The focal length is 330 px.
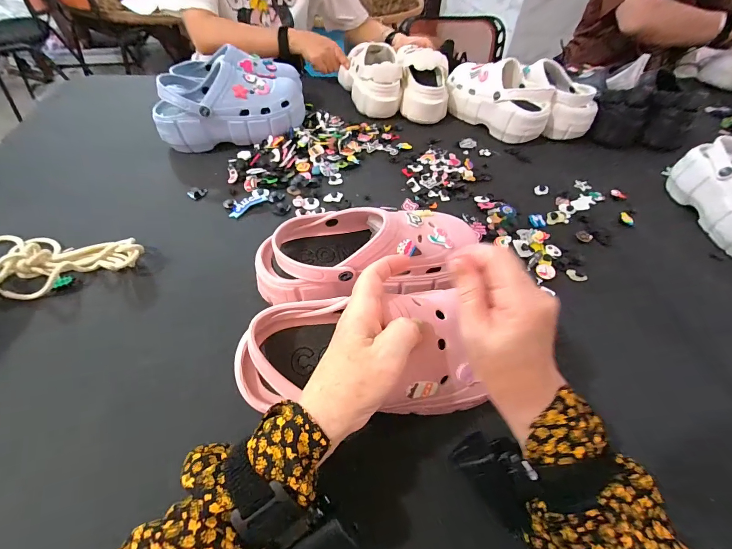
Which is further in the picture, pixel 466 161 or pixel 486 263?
pixel 466 161

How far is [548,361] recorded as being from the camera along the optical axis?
23.3cm

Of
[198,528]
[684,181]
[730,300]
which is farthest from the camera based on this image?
[684,181]

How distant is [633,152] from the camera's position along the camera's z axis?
69.0cm

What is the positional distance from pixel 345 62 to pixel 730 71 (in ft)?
3.66

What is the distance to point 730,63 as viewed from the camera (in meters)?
0.97

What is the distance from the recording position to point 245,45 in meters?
0.89

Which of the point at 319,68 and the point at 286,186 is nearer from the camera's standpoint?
the point at 286,186

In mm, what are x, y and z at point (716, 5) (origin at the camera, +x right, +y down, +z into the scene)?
(1165, -894, 1112)

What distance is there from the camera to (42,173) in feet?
2.18

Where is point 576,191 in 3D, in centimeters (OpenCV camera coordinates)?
(38.3, -15.2, 61.0)

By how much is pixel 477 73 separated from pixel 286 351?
0.72 meters

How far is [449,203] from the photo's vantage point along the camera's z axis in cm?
56.6

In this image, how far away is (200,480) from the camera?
0.685ft

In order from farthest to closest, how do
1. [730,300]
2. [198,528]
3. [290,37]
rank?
[290,37] > [730,300] > [198,528]

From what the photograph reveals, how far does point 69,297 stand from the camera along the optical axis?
407 millimetres

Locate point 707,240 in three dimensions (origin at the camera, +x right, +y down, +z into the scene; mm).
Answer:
(545, -54, 534)

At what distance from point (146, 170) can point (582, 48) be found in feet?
4.82

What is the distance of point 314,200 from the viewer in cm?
54.4

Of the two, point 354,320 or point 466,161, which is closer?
point 354,320

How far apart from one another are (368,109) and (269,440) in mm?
692

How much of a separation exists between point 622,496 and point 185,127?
716 millimetres

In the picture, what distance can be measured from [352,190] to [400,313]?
363 millimetres
